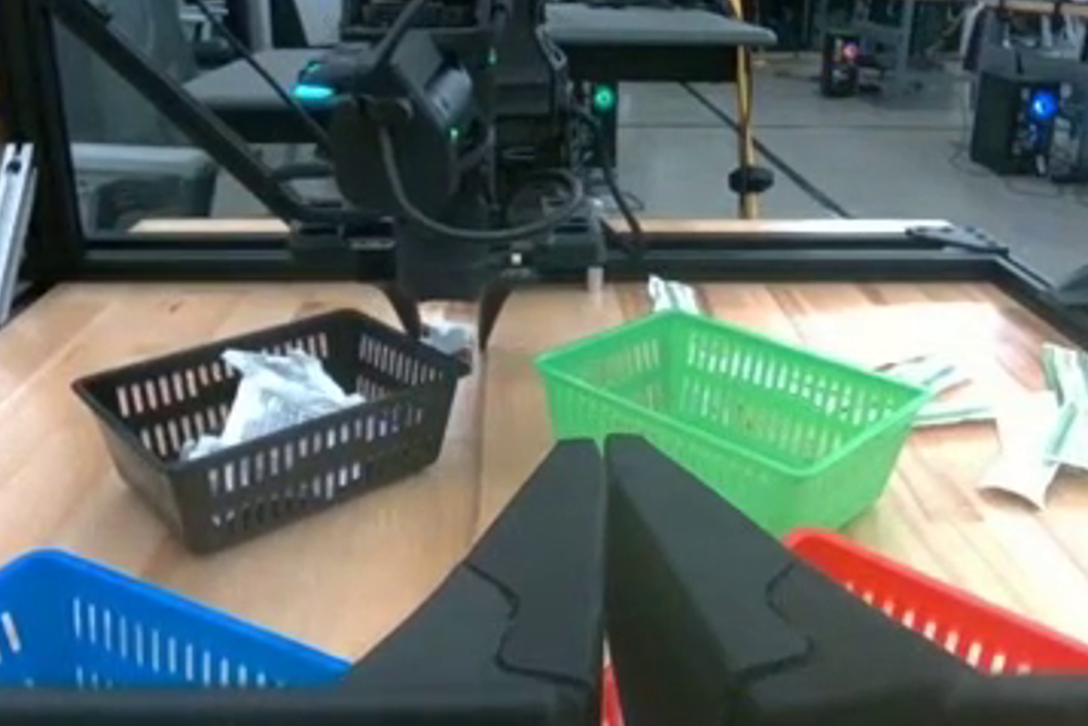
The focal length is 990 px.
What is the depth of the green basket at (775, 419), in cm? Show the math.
Actual span ≈ 17.0 cm
Edges: (538, 357), (887, 474)
Span in the image = sqrt((887 - 538)^2 + (474 - 357)^2) = 368 px
Depth = focal length * actual span / span in the image = 990 * 17.0 / 368 = 45.7 cm
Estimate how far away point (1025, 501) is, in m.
0.48
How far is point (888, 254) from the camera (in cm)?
79.5
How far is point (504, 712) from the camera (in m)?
0.03
